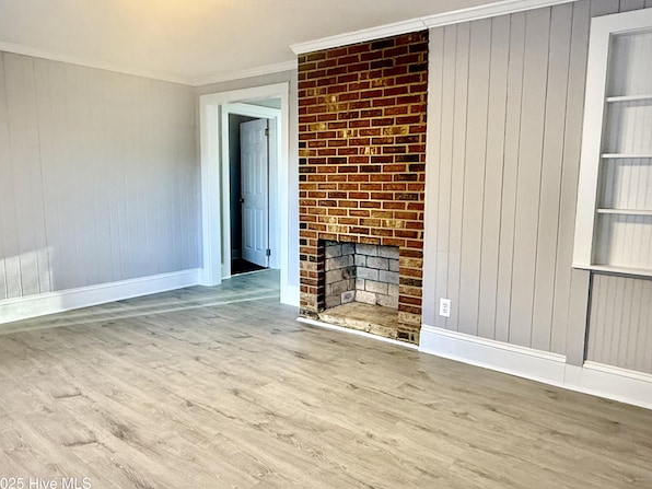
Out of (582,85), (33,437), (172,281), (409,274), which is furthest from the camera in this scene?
(172,281)

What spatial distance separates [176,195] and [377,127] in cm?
270

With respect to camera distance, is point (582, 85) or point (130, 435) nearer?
point (130, 435)

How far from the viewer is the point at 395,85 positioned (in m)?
3.38

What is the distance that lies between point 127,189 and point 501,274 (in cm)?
369

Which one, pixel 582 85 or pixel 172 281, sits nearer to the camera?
pixel 582 85

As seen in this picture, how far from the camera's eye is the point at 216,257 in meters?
5.49

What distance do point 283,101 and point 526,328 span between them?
2.92 meters

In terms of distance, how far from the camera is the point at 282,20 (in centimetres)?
320

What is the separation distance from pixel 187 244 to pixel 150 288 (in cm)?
65

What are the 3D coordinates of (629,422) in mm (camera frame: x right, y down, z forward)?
(1568, 921, 2406)

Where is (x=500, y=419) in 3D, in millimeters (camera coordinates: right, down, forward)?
(910, 913, 2434)

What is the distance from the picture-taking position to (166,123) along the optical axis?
5057 millimetres

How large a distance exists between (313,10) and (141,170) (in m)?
2.72

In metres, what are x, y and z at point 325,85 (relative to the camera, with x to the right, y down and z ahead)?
(0.00, -1.28, 3.77)

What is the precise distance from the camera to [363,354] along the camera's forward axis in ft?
11.0

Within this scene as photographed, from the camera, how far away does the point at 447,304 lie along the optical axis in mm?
3292

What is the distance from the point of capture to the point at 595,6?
2.58 m

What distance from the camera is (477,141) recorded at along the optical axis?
3060 millimetres

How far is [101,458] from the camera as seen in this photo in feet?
6.75

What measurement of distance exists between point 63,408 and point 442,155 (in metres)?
2.75

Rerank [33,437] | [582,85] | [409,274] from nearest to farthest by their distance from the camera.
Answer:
[33,437] < [582,85] < [409,274]

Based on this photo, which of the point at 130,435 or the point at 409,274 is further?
the point at 409,274
